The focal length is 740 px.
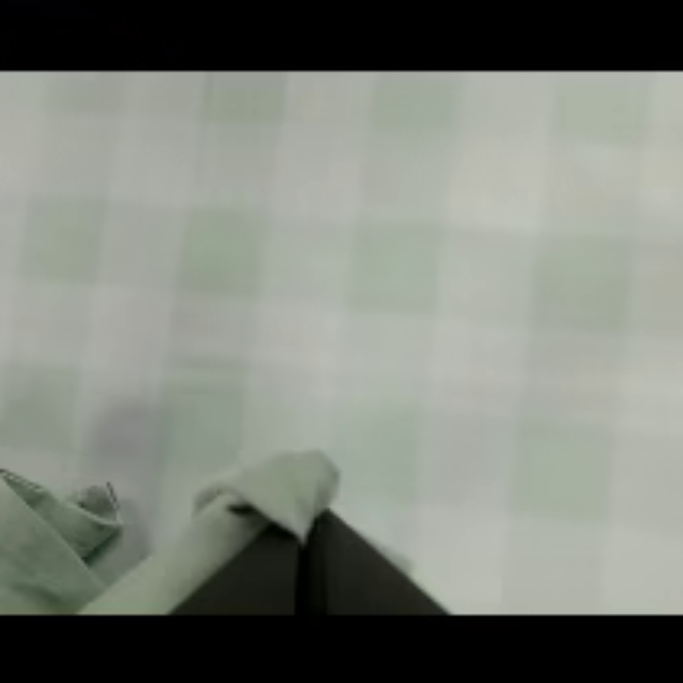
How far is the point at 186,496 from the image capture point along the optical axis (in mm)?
328

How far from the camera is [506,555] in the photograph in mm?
313

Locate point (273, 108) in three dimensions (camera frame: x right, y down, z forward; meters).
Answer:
(-0.032, -0.110, 0.355)

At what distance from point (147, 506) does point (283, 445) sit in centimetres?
6.8

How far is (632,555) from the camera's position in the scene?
308 millimetres

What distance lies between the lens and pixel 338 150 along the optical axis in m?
0.348

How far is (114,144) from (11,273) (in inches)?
3.16

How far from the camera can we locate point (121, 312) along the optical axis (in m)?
0.344

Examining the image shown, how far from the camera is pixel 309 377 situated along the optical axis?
1.087 feet

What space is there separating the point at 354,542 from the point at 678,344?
0.210 metres

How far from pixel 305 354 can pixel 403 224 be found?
0.239 feet

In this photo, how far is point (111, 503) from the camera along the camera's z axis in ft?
1.075

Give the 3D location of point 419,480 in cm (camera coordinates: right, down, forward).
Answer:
(3.4, 6.0, 32.0)

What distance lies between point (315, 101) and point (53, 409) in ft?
0.621

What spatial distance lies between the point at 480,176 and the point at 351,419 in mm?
123

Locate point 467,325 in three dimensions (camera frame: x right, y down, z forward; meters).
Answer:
(0.055, -0.007, 0.329)

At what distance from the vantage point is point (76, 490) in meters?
0.333

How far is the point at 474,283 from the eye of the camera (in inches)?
13.06
